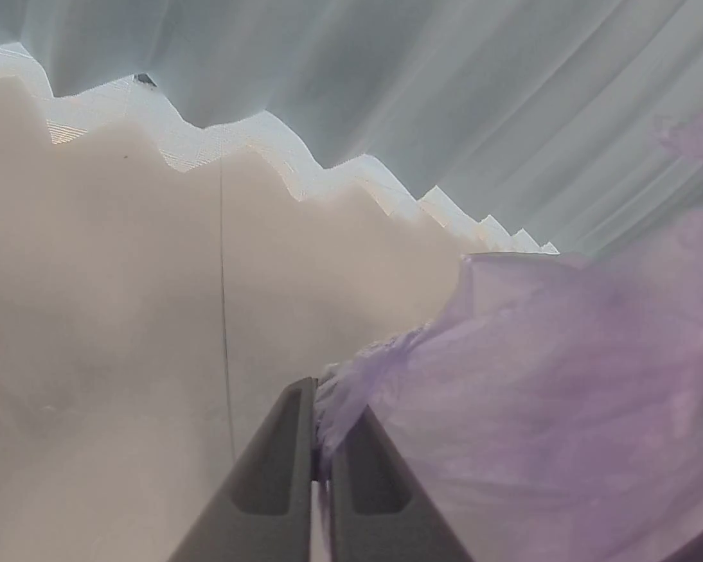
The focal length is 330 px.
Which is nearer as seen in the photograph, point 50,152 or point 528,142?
point 50,152

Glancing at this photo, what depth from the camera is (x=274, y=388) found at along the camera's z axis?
0.301 meters

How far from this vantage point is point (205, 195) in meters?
0.360

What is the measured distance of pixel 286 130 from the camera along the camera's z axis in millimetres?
482

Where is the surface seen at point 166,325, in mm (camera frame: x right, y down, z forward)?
(-158, 44, 265)

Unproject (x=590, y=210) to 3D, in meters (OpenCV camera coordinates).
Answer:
(0.734, -0.181, 0.889)

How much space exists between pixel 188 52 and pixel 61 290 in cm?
29.7

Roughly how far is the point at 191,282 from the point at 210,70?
0.239 metres

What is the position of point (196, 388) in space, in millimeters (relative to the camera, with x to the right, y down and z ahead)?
(-125, 93, 257)

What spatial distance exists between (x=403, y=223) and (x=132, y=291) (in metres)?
0.453

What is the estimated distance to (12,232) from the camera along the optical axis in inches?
7.90

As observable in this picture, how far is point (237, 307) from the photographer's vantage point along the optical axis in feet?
1.045

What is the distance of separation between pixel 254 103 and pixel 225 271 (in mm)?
245

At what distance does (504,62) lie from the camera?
0.424m

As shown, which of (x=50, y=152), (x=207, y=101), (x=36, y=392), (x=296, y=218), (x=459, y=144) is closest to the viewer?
(x=36, y=392)

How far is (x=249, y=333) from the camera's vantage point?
12.31 inches

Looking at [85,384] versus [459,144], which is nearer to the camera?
[85,384]

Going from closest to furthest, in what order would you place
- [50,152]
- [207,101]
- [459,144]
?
1. [50,152]
2. [207,101]
3. [459,144]

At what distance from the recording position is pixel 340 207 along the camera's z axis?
19.87 inches

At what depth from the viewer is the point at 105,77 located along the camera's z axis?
28.7 centimetres

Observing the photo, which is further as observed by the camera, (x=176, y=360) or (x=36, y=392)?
(x=176, y=360)

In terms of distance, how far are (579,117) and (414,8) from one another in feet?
1.399

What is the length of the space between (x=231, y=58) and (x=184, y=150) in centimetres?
13.9
